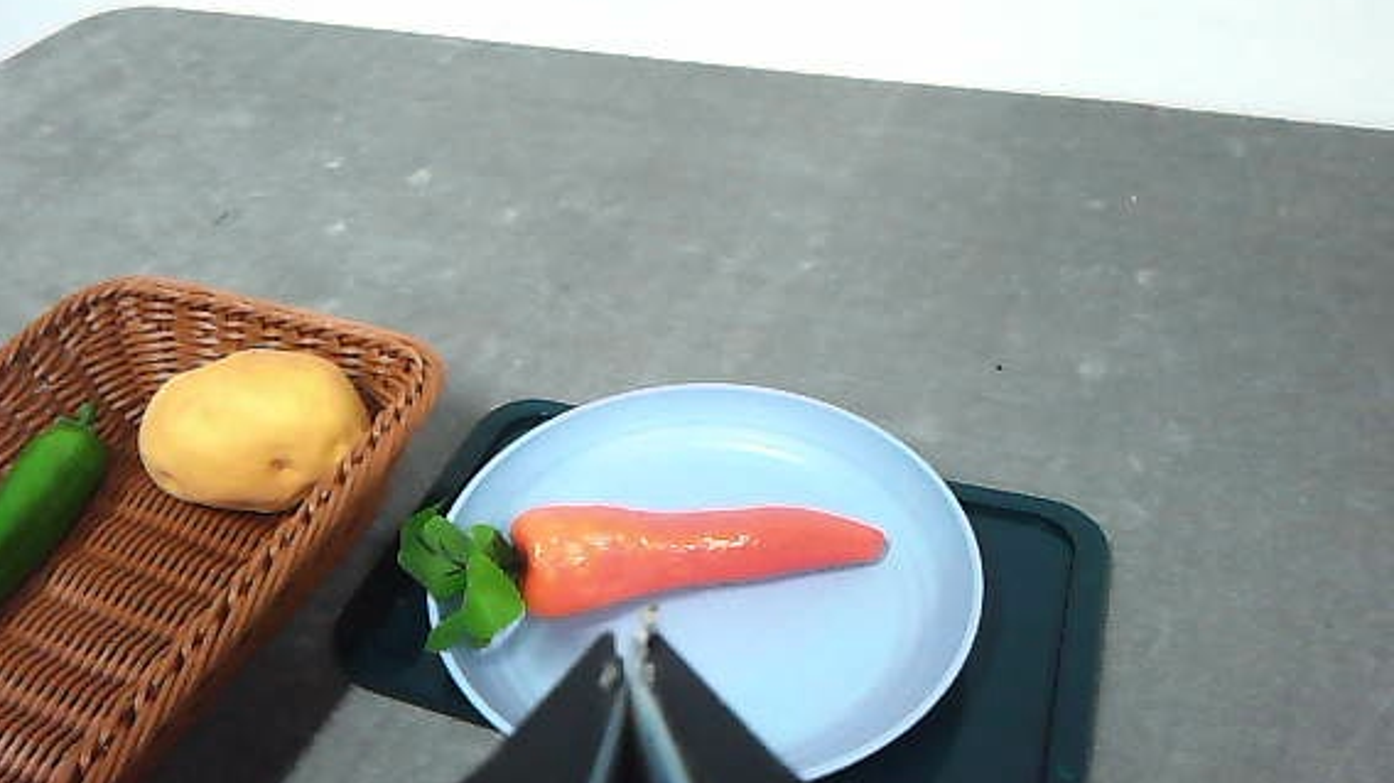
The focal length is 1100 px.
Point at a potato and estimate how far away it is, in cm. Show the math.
Position in the image: (254, 428)
Endpoints: (138, 430), (369, 430)
Apparent span = 369 − 138 = 231 px
Physical span ≈ 8.8 cm
Depth = focal length × physical span ÷ apparent span = 1100 × 8.8 ÷ 231 = 41.9 cm
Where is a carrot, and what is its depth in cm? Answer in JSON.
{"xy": [683, 553], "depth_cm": 39.8}
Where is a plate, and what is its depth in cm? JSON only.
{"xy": [855, 649], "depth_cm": 39.2}
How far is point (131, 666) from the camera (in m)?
0.403
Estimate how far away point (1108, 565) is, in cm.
41.3
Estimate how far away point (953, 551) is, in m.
0.401
